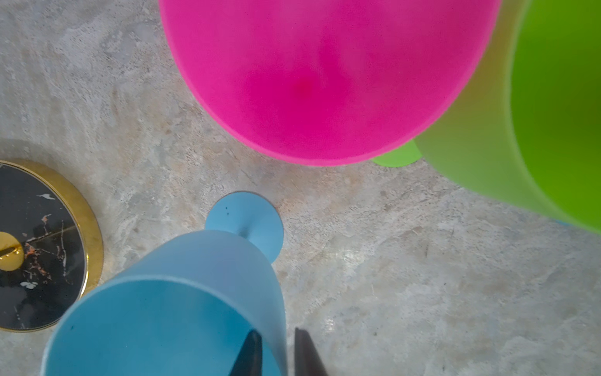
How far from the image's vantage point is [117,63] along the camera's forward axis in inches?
8.46

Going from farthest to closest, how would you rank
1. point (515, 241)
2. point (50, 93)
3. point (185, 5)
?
1. point (515, 241)
2. point (50, 93)
3. point (185, 5)

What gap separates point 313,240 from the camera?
9.75 inches

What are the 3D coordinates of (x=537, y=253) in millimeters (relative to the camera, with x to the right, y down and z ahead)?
(217, 57, 260)

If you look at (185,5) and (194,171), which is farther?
(194,171)

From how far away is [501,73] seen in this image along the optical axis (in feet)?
0.23

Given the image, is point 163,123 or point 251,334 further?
point 163,123

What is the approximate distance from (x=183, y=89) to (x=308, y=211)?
0.15 meters

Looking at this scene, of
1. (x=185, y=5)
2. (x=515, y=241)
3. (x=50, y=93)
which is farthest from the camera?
(x=515, y=241)

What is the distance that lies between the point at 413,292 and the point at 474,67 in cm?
23.7

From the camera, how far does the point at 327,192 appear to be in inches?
9.51

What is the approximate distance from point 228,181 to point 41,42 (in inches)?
7.64

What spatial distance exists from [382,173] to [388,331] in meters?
0.15

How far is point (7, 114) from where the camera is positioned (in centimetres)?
21.5

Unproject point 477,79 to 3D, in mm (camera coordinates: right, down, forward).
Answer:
(50, -29, 80)

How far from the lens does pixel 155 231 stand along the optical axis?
238 millimetres

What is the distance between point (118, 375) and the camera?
0.10 metres

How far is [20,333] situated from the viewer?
24.6 centimetres

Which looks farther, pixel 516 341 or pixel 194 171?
pixel 516 341

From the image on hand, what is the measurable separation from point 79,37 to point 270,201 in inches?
8.25

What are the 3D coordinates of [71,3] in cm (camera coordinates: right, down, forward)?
(-19.2, -14.5, 20.6)

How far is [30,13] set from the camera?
0.20 meters

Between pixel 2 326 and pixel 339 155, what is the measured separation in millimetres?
361
